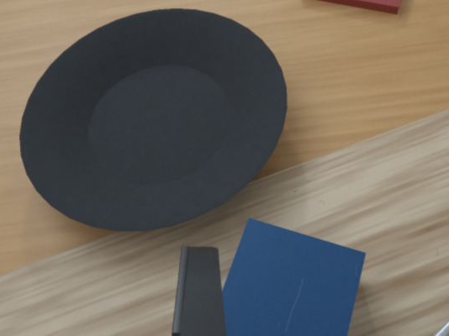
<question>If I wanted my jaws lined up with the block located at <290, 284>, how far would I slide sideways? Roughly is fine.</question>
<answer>0.08 m to the right</answer>
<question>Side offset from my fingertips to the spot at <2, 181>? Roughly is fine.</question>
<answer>0.08 m to the left</answer>
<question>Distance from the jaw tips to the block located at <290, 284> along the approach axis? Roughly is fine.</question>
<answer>~0.06 m</answer>
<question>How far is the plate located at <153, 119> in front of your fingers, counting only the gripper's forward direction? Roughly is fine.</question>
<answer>~0.17 m</answer>
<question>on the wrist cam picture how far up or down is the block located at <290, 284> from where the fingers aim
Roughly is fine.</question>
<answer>0.07 m down</answer>
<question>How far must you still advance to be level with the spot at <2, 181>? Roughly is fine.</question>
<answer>~0.15 m</answer>
